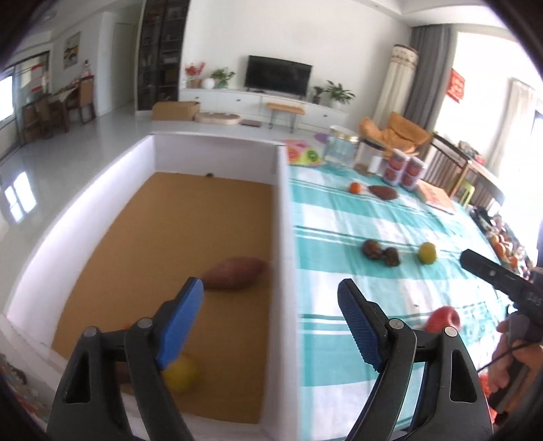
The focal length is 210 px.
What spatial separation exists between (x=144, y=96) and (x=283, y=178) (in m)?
3.36

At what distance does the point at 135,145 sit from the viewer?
33.6cm

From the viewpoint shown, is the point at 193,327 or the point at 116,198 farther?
the point at 116,198

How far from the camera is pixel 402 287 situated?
1.015 feet

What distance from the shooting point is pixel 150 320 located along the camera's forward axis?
0.07 metres

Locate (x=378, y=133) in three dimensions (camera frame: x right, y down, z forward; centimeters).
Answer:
(120.7, -100.1, 191.6)

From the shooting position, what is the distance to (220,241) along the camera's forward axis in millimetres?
318

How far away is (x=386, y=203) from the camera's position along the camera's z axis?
521mm

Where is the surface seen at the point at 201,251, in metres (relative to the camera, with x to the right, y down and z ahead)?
(-0.099, 0.040, 0.296)

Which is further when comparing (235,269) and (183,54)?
(183,54)

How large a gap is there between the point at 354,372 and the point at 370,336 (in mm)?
202

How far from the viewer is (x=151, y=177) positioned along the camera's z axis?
41.4cm

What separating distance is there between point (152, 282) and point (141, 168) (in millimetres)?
259

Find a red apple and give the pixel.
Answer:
(443, 319)

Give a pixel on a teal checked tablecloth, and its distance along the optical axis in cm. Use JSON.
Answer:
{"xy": [373, 221], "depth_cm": 44.5}

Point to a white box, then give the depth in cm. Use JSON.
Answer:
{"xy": [283, 217], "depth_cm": 23.7}

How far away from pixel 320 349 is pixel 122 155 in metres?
0.44

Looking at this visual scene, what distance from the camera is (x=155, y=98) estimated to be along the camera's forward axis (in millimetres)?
2384

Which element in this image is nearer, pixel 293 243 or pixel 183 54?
pixel 293 243

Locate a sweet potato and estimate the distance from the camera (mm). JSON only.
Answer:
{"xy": [234, 273], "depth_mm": 257}

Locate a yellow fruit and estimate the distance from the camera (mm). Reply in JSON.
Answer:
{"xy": [181, 373], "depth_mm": 140}

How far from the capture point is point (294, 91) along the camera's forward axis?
2450mm
